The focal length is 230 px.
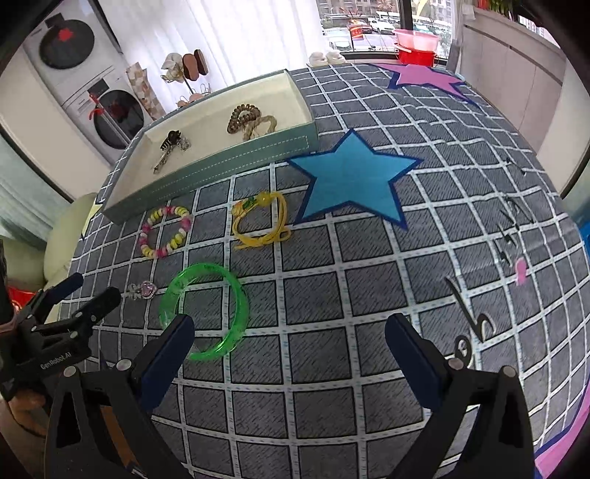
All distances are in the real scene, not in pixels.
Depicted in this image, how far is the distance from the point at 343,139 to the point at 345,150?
20 millimetres

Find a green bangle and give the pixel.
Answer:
[207,310]

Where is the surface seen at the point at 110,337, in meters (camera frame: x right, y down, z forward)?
(-0.191, 0.092, 0.173)

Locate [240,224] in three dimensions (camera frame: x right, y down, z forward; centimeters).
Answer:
(-4.2, -2.3, 19.2)

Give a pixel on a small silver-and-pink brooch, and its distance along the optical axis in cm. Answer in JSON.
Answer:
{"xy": [142, 289], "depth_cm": 18.0}

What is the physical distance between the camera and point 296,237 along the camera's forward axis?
17.3cm

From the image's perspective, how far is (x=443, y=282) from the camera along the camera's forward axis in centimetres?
12.9

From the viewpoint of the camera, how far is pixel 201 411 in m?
0.13

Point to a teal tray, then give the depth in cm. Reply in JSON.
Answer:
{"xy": [207, 173], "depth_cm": 21.6}

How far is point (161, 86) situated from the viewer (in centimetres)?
131.4

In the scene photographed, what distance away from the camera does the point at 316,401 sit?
0.12 metres

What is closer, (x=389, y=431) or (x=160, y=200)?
(x=389, y=431)

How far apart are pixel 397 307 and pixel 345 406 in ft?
0.23

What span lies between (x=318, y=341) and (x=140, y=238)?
0.21m

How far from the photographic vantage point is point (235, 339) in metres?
0.14

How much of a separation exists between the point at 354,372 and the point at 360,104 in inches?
11.84

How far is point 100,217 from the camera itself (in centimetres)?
28.8

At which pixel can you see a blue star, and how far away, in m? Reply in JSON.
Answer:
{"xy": [350, 181], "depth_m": 0.186}

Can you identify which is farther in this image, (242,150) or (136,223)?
(136,223)

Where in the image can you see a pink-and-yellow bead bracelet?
(166,232)

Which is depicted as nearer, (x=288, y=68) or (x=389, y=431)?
(x=389, y=431)

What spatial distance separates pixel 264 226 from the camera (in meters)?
0.18

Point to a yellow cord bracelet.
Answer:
(262, 221)
